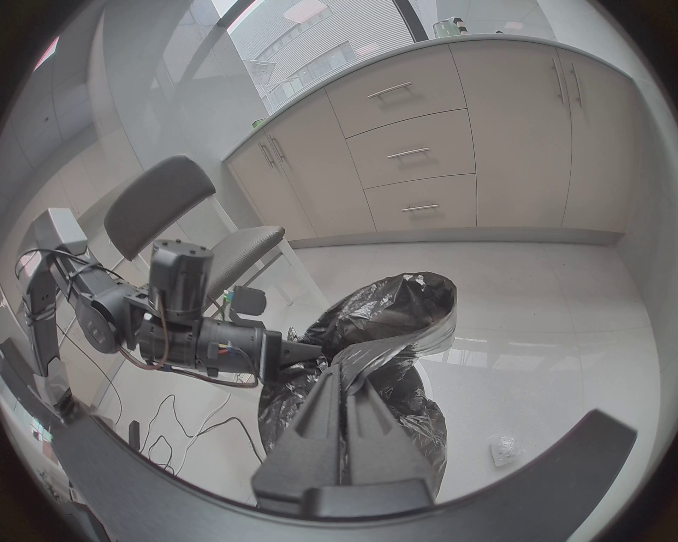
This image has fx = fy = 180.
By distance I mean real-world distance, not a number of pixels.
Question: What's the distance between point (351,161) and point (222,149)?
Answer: 0.873 meters.

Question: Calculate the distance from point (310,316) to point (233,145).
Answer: 1.171 meters.

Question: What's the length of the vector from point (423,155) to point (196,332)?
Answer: 0.757 meters.

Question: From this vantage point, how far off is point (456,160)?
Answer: 0.503 meters.

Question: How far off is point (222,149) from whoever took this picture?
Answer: 0.893 meters.

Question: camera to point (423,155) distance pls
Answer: 0.546 meters.

